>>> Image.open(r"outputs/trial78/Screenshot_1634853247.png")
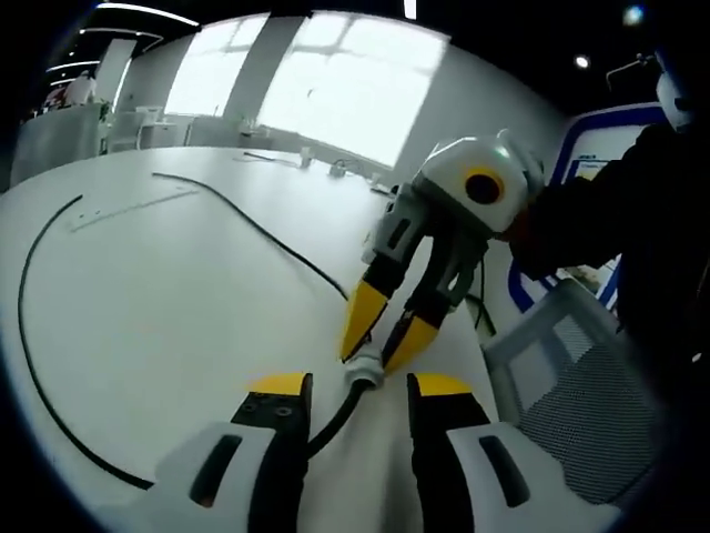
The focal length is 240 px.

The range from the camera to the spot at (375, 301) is 0.15 m.
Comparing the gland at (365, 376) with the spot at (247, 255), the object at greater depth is the spot at (247, 255).
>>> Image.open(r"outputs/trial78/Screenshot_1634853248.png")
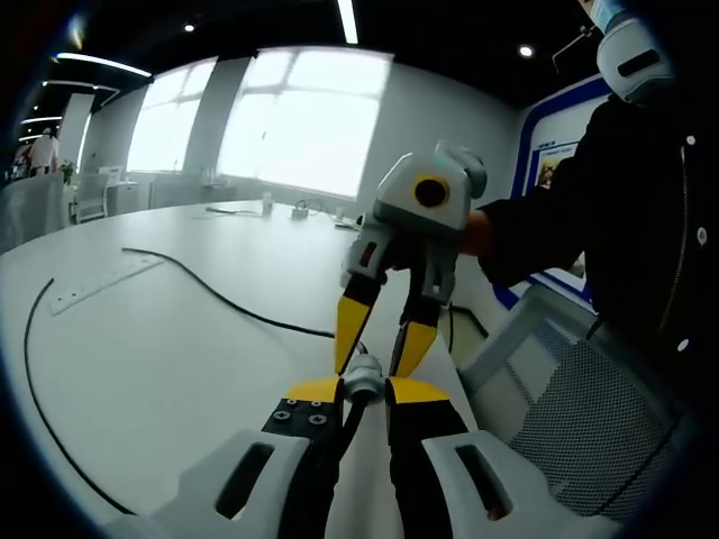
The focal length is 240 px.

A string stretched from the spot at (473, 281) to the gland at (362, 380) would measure 2.70 m.
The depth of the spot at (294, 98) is 2.02 m.
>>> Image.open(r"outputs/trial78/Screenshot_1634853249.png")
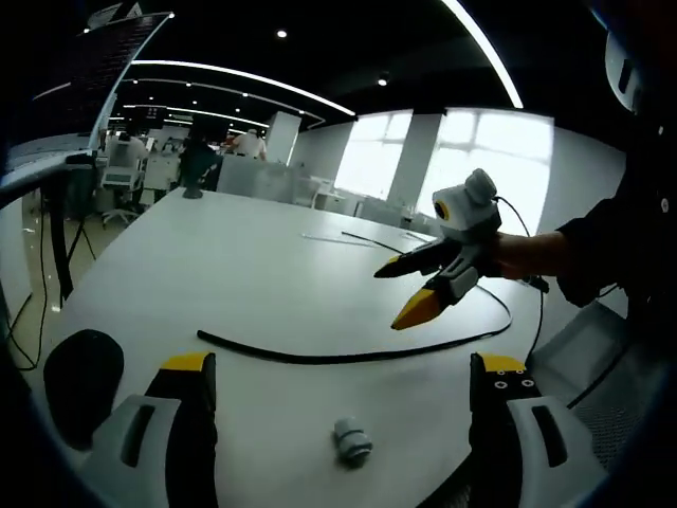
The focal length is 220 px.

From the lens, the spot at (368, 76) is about 3.00 m away.
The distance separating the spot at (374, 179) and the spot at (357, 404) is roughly 4.06 m.
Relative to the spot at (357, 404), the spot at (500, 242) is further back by 0.06 m.
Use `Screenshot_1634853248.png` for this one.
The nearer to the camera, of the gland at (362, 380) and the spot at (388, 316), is the gland at (362, 380).
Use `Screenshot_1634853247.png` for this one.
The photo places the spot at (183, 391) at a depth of 0.11 m.
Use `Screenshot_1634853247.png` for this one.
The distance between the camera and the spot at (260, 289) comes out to 0.23 m.
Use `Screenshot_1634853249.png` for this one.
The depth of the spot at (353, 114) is 4.48 m.
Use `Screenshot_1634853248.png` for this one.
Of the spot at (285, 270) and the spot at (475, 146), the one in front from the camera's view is the spot at (285, 270).
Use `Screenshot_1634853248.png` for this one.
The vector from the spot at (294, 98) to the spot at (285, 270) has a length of 2.49 m.
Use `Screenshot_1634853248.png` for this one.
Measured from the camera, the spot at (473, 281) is 2.51 m away.
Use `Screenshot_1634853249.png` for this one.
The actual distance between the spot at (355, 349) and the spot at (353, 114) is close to 5.44 m.
